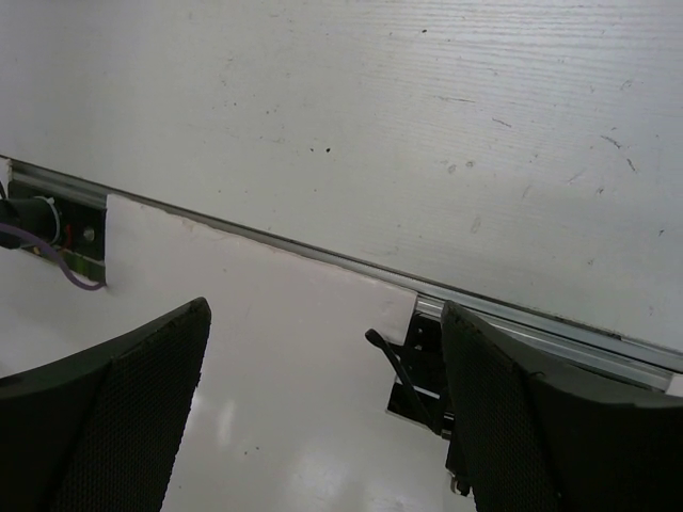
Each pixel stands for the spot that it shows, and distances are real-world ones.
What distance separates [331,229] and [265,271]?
0.090 m

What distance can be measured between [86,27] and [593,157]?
1.844ft

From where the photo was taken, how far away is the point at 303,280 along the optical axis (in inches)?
16.81

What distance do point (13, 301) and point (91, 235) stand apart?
239mm

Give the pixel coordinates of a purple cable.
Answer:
(66, 271)

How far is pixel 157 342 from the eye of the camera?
10.4 centimetres

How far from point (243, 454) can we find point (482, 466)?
47.0 cm

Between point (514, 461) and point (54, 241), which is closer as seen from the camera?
point (514, 461)

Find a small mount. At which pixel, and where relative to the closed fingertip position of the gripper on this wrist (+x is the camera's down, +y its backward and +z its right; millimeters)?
(64,219), offset (-75, -408, -368)

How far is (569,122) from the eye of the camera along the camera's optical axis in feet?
1.021

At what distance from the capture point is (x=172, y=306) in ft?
1.672

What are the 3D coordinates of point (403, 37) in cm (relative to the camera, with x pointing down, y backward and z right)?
(-18.9, -34.8, 5.2)

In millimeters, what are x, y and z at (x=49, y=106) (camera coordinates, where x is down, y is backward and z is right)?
(-205, -542, -384)

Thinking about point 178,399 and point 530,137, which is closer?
point 178,399

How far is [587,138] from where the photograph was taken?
308mm

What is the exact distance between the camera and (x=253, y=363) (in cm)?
47.4

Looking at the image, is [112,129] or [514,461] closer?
[514,461]

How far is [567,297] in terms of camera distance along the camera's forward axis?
1.095 ft

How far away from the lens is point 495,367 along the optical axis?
0.097 metres
